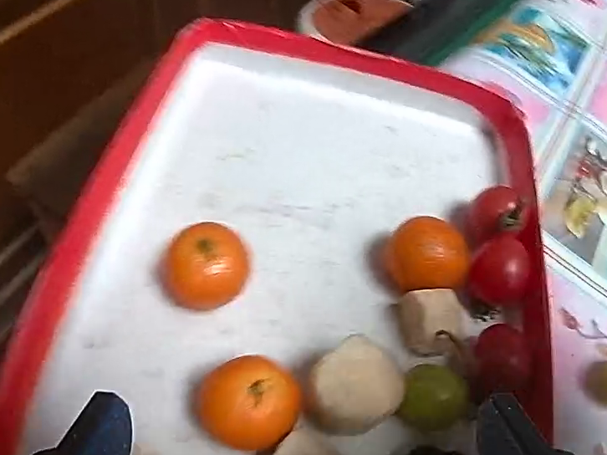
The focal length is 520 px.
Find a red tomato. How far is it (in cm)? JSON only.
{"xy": [502, 264], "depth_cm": 21.4}
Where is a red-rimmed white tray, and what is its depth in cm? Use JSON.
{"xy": [293, 140], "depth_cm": 27.1}
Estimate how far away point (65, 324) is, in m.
0.19
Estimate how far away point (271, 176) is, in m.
0.25
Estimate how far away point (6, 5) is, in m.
0.63
